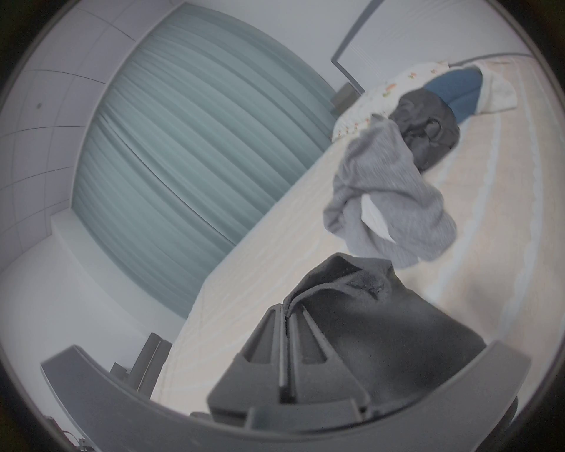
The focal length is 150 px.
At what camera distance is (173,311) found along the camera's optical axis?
1.82 meters

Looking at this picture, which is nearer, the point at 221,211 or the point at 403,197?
the point at 403,197

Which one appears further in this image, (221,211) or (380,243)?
(221,211)

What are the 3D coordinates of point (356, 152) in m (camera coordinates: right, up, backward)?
(0.108, 0.106, -0.193)

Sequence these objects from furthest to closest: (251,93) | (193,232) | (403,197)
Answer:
(193,232), (251,93), (403,197)

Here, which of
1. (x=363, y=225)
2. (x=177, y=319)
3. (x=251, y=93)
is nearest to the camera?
(x=363, y=225)

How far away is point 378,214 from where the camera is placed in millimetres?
162

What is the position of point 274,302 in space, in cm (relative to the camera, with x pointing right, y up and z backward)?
(-1.5, -15.2, -28.9)

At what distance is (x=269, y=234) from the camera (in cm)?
64.7

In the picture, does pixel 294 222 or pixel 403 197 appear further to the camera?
pixel 294 222

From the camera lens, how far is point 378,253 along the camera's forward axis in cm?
16.1

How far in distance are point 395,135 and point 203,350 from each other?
66.3 centimetres

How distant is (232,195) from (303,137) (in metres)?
0.81

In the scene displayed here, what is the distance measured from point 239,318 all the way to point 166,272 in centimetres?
185.0

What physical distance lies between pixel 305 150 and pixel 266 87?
0.65m

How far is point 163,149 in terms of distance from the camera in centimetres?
110.9

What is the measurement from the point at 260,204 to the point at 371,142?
1.24m

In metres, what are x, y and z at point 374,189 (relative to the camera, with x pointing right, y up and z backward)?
(0.116, 0.046, -0.171)

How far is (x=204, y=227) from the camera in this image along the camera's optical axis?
4.624 ft

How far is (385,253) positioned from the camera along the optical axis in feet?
0.51

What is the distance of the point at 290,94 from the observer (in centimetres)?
106.4

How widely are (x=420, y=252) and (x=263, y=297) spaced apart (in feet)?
1.03

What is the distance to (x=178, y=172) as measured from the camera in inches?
47.30
